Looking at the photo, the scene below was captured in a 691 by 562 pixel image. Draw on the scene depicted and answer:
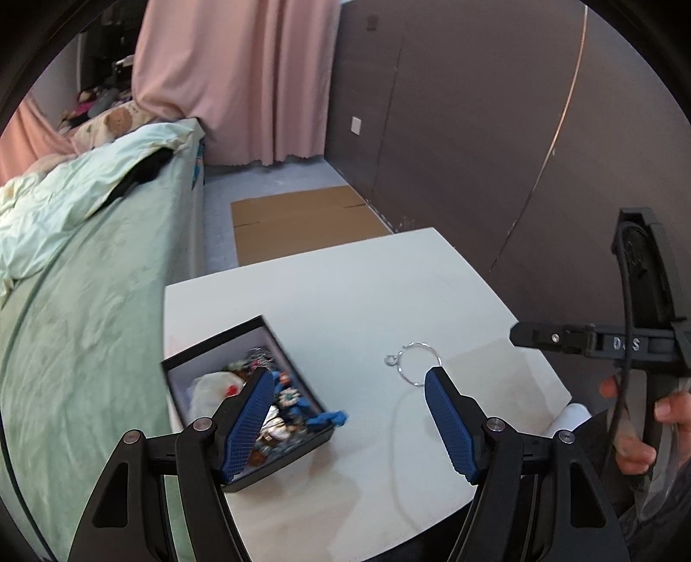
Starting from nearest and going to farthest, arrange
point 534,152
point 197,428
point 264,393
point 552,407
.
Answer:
point 197,428
point 264,393
point 552,407
point 534,152

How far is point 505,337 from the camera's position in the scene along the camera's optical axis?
1.002 feet

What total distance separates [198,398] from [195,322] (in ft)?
0.392

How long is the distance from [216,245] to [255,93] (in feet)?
3.009

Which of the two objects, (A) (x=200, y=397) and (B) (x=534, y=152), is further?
(B) (x=534, y=152)

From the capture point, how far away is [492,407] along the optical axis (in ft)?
0.798

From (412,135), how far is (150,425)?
1106mm

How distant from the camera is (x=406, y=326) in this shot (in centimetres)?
30.5

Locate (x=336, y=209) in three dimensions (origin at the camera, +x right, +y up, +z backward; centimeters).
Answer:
(-5.6, 44.8, -125.9)

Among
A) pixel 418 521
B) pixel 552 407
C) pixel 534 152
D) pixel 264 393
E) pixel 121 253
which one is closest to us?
pixel 264 393

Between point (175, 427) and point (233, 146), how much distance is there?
159.0cm

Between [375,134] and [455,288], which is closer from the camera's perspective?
[455,288]

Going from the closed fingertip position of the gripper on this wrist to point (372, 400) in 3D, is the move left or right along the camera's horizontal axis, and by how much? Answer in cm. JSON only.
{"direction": "right", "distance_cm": 2.4}

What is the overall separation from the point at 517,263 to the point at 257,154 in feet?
5.009

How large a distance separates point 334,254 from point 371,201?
102.9cm

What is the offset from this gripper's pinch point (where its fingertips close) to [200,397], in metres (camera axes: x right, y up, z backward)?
(-0.119, -0.044, -0.052)

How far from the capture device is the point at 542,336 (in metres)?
0.151

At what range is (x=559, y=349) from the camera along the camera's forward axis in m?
0.140

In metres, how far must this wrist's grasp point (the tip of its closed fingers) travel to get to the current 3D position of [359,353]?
0.149

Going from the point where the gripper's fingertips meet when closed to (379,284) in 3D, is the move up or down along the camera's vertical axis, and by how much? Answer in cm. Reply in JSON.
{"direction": "up", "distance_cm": 5.6}

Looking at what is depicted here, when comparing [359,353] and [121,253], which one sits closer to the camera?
[359,353]

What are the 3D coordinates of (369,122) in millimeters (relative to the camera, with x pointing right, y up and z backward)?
(104, 865, -1080)

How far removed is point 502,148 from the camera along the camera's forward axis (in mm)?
554

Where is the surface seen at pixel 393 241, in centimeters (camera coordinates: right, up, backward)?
(7.2, 9.2, -40.6)

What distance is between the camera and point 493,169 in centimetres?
60.9

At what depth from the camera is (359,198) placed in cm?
135.5

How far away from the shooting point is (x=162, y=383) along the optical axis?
0.738ft
